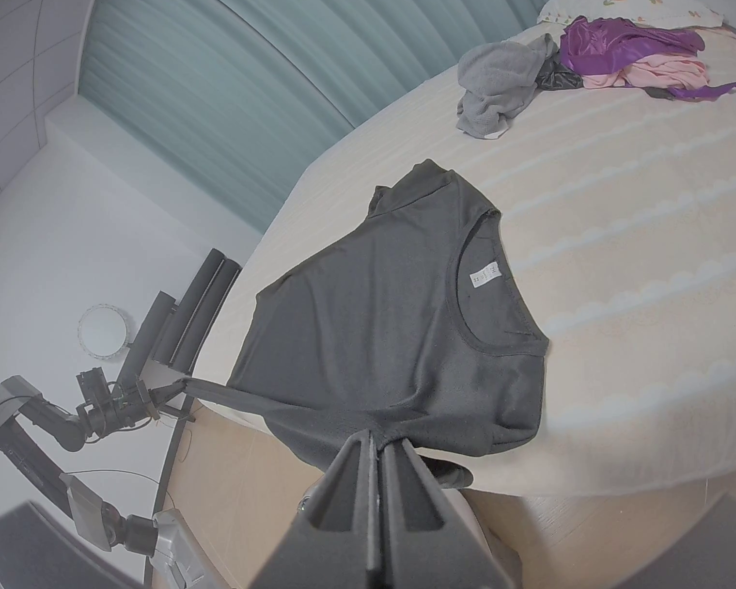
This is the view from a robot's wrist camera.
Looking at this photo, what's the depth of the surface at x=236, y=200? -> 2.319 m.
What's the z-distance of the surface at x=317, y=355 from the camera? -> 0.362 m.
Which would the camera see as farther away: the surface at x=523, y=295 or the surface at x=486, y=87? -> The surface at x=486, y=87.
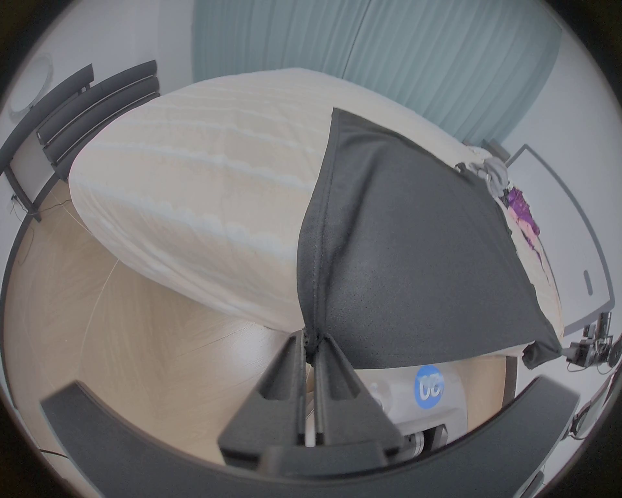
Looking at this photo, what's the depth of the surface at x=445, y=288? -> 0.155 m.
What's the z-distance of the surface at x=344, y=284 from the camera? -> 0.136 m.
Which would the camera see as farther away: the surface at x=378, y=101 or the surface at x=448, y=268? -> The surface at x=378, y=101.
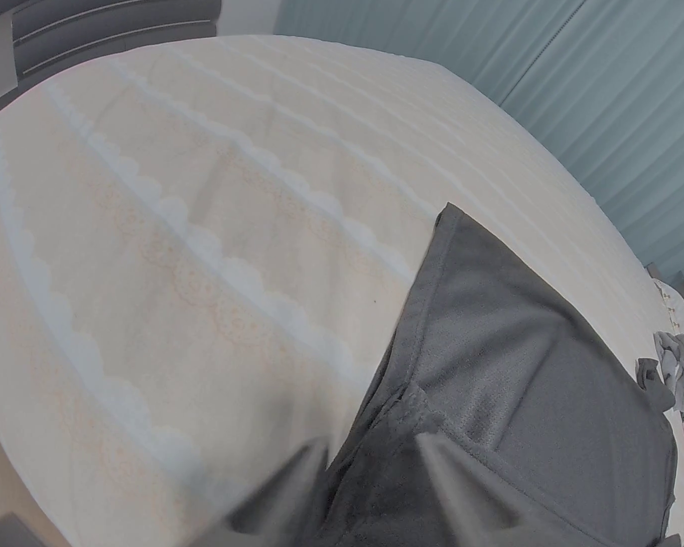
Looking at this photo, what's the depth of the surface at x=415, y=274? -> 0.169 m.
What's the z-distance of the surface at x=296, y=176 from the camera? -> 0.181 m.
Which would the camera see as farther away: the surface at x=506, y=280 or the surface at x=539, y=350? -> The surface at x=506, y=280.
